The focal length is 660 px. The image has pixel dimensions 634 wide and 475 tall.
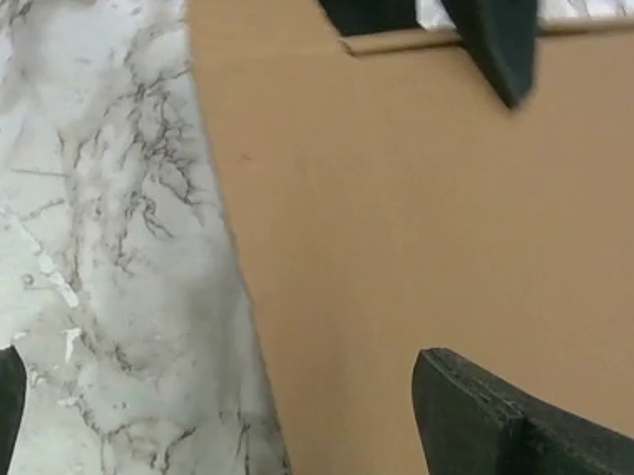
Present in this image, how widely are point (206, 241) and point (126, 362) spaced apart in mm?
83

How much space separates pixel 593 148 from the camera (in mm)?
289

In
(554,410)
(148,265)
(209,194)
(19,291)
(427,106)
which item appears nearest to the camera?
(554,410)

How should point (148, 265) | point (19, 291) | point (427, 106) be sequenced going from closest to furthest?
point (427, 106)
point (19, 291)
point (148, 265)

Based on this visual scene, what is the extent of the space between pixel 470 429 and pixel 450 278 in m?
0.12

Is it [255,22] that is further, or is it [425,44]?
[425,44]

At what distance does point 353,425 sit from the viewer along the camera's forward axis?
201 millimetres

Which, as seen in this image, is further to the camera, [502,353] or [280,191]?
[502,353]

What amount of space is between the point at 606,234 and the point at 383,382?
132mm

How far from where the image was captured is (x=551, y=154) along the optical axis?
27.6 centimetres

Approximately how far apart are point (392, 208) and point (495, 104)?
2.76 inches

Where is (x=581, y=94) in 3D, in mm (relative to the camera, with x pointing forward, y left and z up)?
(291, -110, 59)

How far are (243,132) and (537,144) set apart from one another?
132 millimetres

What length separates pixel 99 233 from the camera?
35.5 centimetres

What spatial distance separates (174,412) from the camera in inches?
12.79

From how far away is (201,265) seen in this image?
1.194 ft

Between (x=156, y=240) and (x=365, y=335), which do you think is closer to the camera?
(x=365, y=335)

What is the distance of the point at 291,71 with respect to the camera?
0.697ft

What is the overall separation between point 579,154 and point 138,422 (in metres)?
0.24

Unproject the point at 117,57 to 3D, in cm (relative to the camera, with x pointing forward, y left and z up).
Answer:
(40.8, 12.5, 11.2)

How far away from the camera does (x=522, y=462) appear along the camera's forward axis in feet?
0.31

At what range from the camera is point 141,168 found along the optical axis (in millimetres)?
379

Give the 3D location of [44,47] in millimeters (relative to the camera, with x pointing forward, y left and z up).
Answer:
(397, 168, 117)
